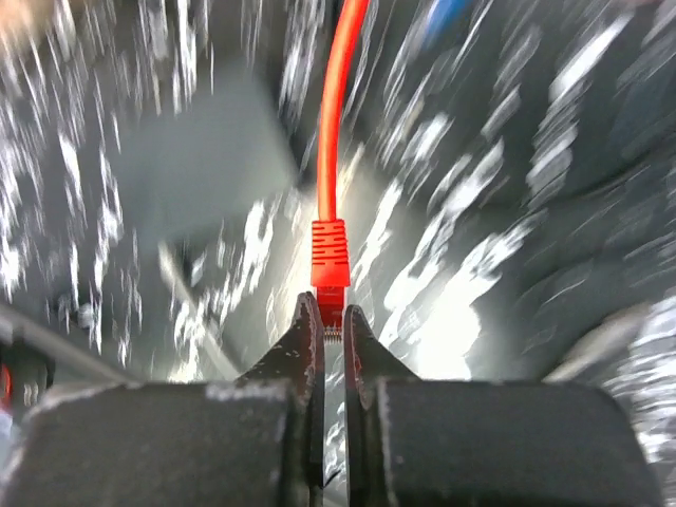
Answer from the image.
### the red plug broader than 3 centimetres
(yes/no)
no

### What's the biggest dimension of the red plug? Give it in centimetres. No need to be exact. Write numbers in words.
four centimetres

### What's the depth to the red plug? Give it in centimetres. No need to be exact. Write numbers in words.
fourteen centimetres

